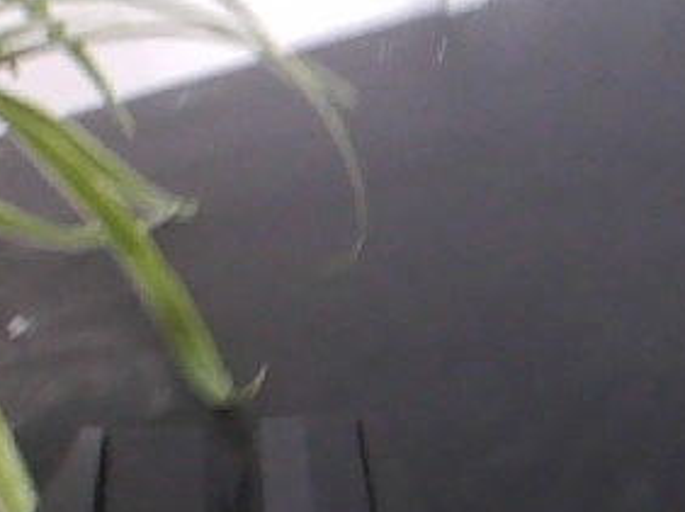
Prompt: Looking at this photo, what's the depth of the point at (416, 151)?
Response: That's 59 cm.

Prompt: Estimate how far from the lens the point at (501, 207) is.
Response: 52 cm, roughly.

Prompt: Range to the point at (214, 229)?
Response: Depth: 57 cm.

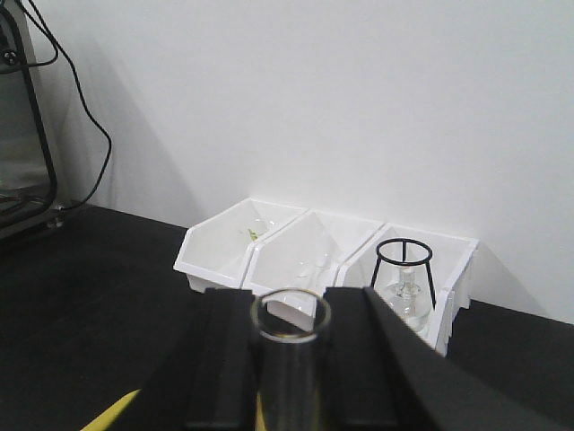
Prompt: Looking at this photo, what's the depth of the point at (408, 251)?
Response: That's 69 cm.

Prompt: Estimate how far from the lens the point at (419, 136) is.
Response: 71 cm, roughly.

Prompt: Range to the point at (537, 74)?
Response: Depth: 59 cm.

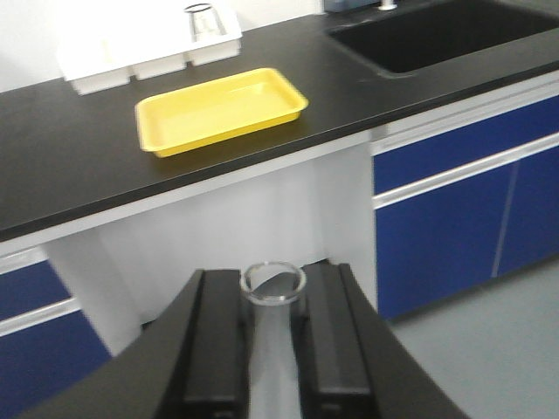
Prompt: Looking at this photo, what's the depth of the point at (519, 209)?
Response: That's 114 cm.

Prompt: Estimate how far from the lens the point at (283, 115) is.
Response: 81 cm, roughly.

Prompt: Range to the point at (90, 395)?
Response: Depth: 7 cm.

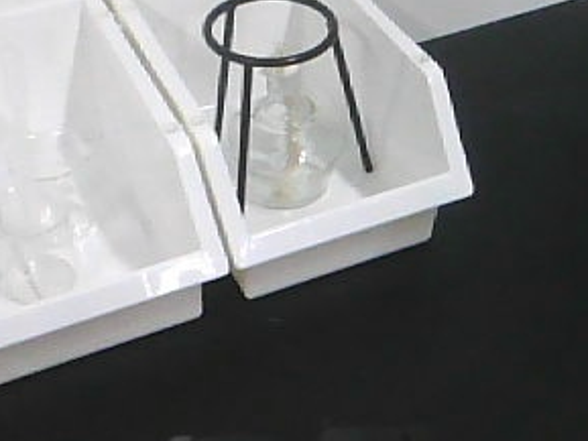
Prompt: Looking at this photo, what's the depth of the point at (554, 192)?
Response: That's 67 cm.

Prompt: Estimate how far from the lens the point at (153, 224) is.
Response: 60 cm, roughly.

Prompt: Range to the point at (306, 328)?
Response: Depth: 59 cm.

